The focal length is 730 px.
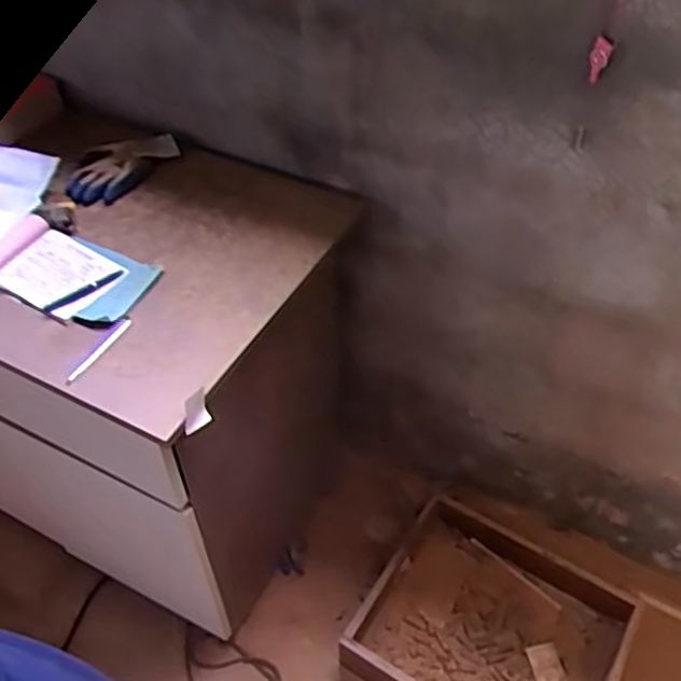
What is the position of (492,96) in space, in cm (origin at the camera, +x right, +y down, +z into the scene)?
(23.5, -37.5, 111.7)

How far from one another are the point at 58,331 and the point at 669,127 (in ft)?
3.013

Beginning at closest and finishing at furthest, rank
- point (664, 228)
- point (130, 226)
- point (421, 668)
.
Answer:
point (664, 228)
point (130, 226)
point (421, 668)

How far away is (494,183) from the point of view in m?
1.197

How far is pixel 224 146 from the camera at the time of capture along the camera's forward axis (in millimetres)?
1444

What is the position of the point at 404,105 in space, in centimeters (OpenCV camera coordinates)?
(10.1, -37.2, 114.8)

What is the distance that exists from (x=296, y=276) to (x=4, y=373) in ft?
1.521

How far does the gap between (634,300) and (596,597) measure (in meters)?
0.834

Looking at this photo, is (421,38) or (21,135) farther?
(21,135)

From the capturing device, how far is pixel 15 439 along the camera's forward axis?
1.317 m

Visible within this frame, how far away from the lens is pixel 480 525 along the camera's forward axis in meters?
1.800

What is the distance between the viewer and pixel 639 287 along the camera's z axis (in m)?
1.208

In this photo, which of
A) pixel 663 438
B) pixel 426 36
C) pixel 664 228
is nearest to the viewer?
pixel 426 36

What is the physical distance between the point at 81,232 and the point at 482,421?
99.0 cm

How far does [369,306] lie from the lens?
150.5 centimetres

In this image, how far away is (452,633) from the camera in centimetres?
165.4

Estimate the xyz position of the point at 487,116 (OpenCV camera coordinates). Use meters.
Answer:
(0.234, -0.356, 1.156)

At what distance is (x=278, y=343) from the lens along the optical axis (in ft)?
3.729

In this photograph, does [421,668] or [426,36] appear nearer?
[426,36]

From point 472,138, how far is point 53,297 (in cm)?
71.3

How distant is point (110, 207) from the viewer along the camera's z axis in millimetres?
1273

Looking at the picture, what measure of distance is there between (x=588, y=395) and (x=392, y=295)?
45.1cm

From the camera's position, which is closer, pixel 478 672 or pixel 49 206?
pixel 49 206
